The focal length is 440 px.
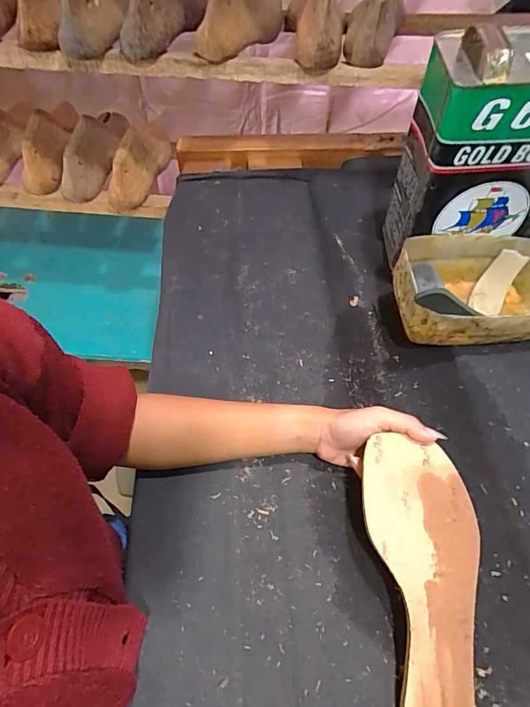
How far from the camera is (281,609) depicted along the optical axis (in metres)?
0.367

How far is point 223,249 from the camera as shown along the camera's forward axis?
0.630 meters

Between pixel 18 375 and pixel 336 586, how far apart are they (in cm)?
30.9

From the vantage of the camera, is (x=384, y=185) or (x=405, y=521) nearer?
(x=405, y=521)

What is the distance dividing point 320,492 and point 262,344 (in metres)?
0.190

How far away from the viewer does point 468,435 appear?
48.6cm

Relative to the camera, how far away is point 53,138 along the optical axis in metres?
0.714

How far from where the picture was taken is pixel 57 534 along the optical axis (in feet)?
0.793

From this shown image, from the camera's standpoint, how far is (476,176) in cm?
49.7

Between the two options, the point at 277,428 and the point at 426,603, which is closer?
the point at 426,603

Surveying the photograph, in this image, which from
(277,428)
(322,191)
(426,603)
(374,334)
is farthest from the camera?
(322,191)

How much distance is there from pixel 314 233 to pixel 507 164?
0.835 feet

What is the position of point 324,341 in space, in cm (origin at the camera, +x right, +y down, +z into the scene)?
(7.0, -1.3, 53.9)

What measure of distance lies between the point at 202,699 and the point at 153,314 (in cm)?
71.4

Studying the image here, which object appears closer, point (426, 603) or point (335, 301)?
point (426, 603)

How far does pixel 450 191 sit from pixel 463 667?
1.489ft

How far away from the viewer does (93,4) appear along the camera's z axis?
1.776 ft

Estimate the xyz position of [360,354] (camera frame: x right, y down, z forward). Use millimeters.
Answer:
(119, 3, 562)

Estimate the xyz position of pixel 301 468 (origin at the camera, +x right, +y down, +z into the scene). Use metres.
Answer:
(0.036, 0.117, 0.442)

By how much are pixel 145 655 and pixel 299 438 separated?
0.222 metres

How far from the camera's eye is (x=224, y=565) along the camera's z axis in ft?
1.259

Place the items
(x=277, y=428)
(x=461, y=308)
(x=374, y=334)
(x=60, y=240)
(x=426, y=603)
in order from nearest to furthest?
(x=426, y=603) < (x=277, y=428) < (x=461, y=308) < (x=374, y=334) < (x=60, y=240)

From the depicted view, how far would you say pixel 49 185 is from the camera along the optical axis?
715 millimetres
